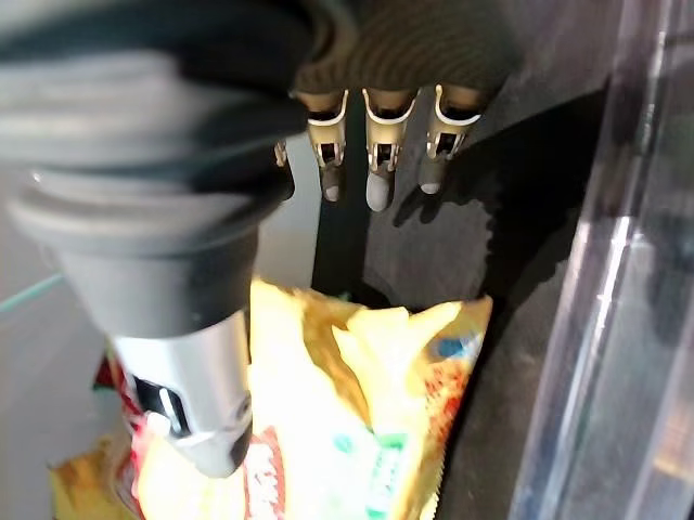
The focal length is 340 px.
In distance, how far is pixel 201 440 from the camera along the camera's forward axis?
0.078 meters

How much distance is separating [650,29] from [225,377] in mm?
179

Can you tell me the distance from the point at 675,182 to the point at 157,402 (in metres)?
0.166

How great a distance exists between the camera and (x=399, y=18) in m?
0.060

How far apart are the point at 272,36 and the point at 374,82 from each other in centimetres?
4.6

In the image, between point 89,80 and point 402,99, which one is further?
point 402,99

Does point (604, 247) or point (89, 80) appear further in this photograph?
point (604, 247)

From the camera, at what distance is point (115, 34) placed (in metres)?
0.038

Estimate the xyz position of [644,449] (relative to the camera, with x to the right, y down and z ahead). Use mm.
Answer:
(110, 61, 119)

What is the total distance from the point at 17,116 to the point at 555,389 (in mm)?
178

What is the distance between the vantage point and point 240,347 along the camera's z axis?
0.074 meters

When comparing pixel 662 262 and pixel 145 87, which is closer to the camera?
pixel 145 87

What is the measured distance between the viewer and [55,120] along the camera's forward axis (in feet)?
0.139

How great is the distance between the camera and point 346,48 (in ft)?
0.216

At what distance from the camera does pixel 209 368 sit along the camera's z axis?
69 mm

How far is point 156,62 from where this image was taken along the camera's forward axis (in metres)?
0.041

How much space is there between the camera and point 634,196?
0.397ft

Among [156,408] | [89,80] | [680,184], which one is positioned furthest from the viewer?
[680,184]

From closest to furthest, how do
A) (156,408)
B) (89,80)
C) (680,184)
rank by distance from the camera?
(89,80) → (156,408) → (680,184)

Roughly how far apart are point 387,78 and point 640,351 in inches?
4.96

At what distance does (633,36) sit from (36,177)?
0.599 ft

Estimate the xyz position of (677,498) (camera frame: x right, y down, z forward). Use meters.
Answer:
(0.116, 0.074, 0.111)

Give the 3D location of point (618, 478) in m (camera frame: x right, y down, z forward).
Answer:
(0.106, 0.074, 0.125)
